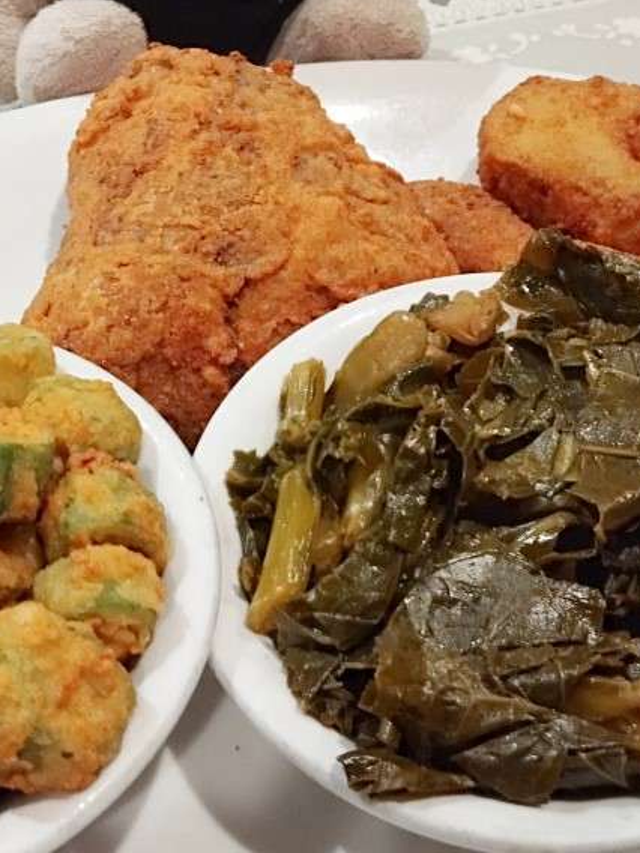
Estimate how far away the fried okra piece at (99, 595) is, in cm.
20.2
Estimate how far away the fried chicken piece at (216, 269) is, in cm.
28.6
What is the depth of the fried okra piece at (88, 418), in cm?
22.4
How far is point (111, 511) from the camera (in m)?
0.21
